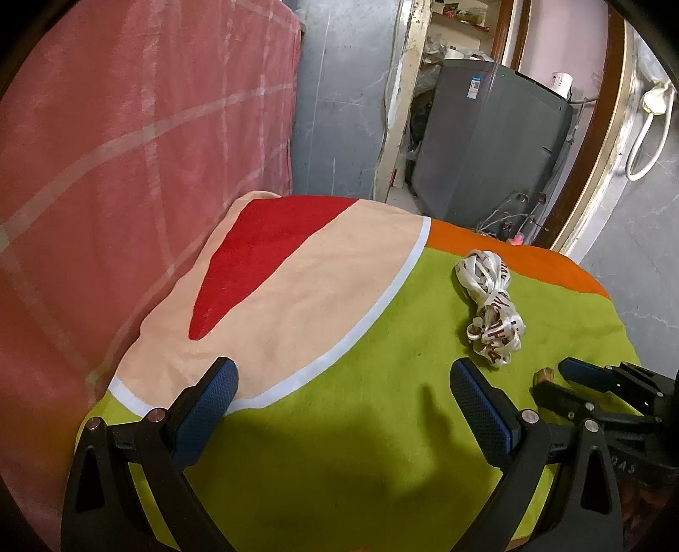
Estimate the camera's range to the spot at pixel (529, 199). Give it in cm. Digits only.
88.8
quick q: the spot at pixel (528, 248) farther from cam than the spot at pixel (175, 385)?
yes
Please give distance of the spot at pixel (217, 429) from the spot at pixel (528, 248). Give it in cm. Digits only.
36.1
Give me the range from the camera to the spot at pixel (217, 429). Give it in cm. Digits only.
8.7
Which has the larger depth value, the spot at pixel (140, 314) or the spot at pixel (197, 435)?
spot at pixel (140, 314)
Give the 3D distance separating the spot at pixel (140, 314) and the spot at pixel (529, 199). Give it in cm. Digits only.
129.5
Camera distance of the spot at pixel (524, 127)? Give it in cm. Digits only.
70.1
